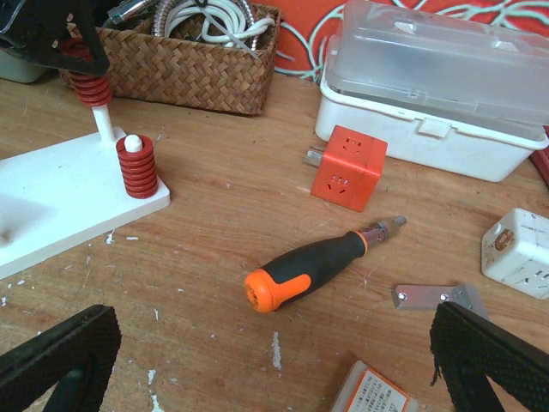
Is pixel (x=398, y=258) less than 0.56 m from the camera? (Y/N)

Y

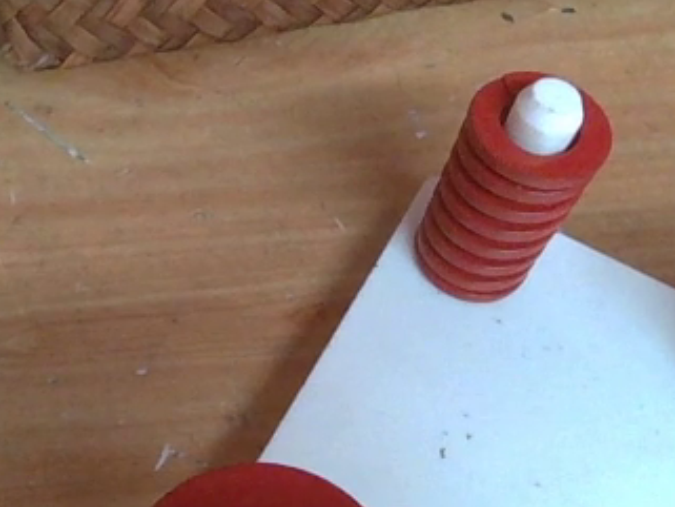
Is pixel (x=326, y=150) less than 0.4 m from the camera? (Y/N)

Y

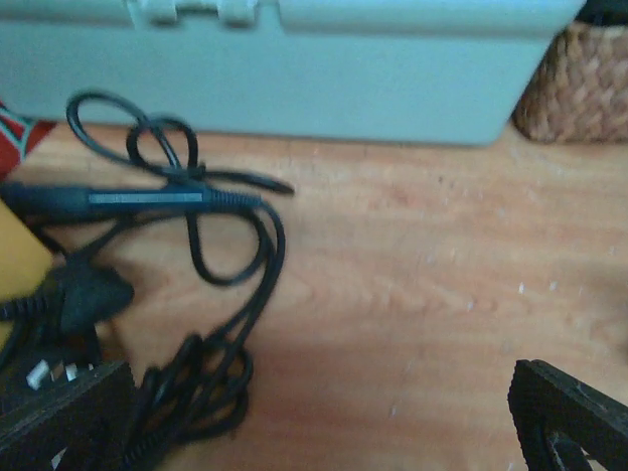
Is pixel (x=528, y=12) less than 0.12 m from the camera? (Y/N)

N

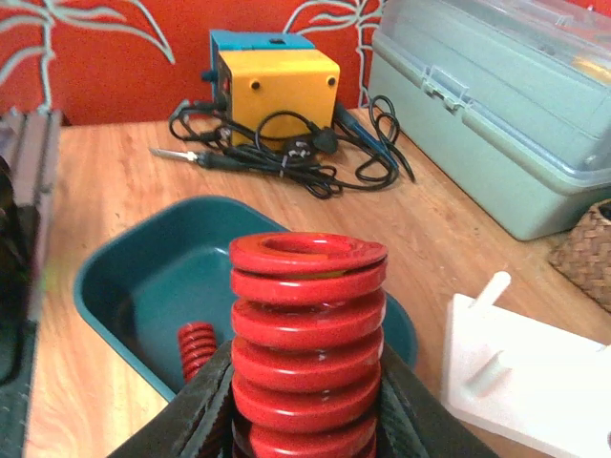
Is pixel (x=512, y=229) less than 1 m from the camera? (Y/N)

Y

